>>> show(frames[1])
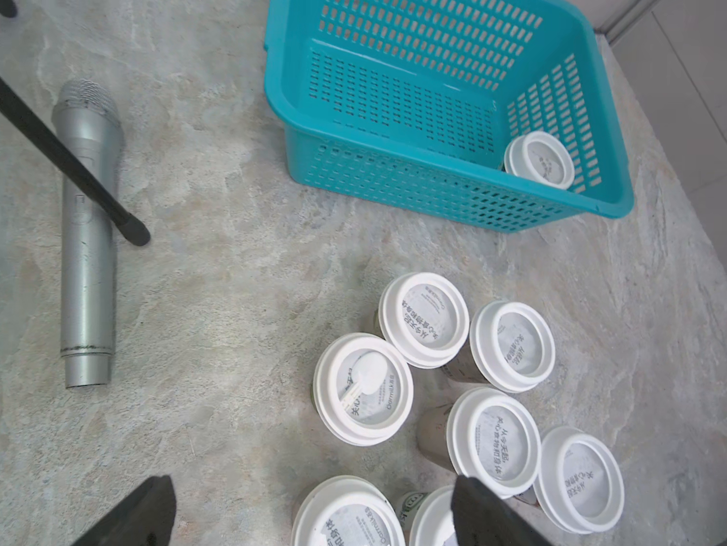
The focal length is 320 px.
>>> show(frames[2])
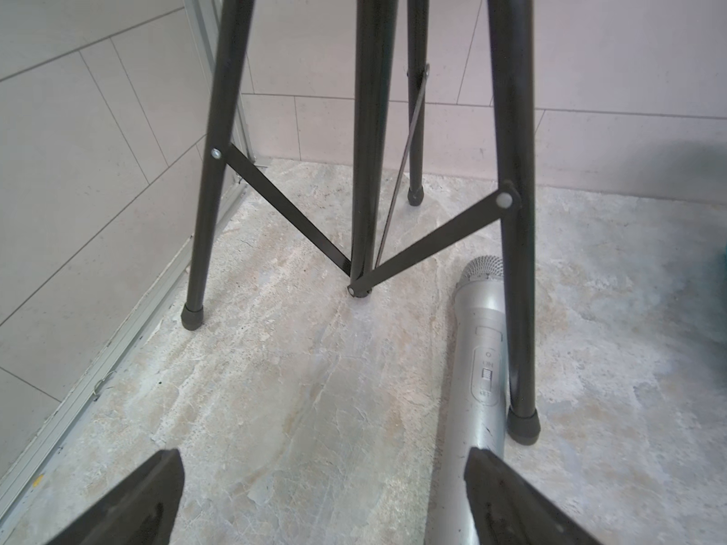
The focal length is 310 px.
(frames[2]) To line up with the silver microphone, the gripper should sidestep right.
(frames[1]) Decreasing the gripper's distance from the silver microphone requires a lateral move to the left.
